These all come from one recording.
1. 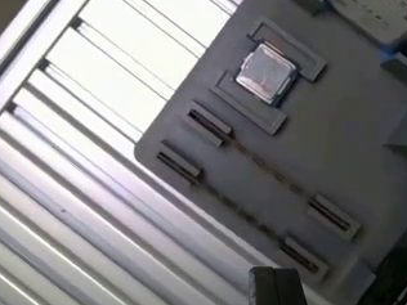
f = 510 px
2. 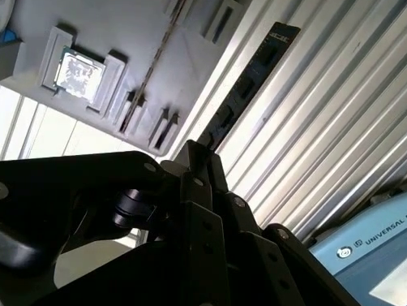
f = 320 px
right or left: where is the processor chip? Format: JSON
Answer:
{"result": "left"}
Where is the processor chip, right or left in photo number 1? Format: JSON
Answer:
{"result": "right"}
